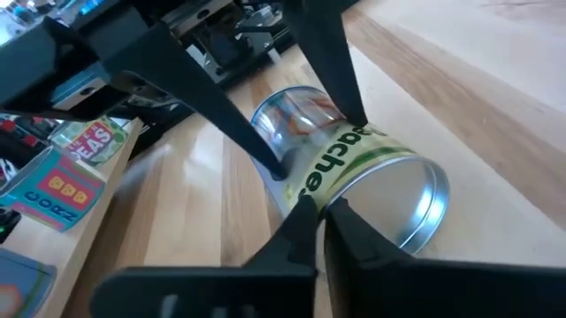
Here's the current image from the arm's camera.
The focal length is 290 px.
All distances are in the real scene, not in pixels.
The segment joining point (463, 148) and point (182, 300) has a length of 17 centimetres.
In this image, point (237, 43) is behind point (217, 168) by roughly 10 centimetres.
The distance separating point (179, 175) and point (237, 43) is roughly 20 centimetres.
